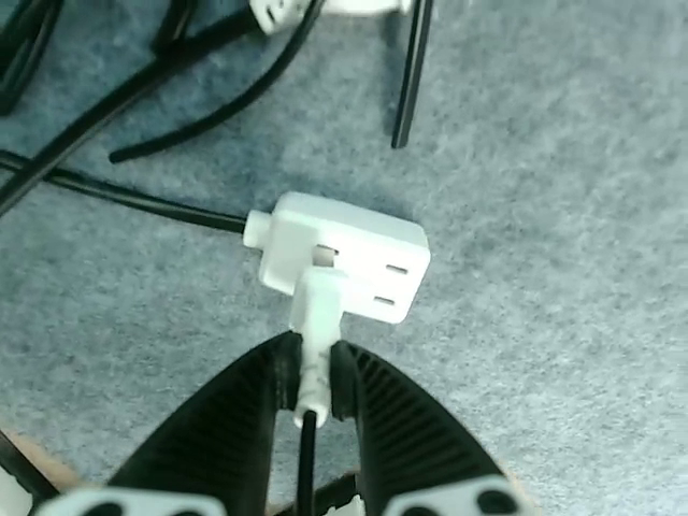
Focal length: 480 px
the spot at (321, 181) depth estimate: 114 millimetres
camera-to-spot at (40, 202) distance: 114 millimetres
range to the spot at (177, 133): 106 millimetres
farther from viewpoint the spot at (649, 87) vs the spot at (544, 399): The spot at (544, 399)
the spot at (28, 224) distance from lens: 118 millimetres
